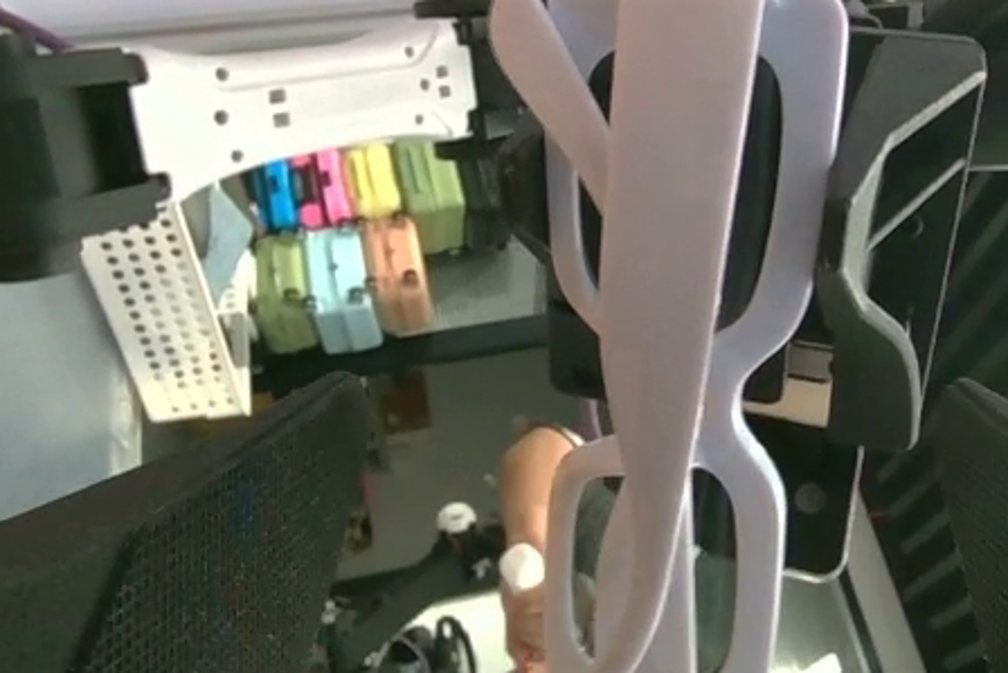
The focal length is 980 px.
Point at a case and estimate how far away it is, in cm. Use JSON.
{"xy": [390, 235], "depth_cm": 418.5}
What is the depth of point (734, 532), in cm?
17.6
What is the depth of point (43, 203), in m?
0.342
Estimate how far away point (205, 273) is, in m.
0.807
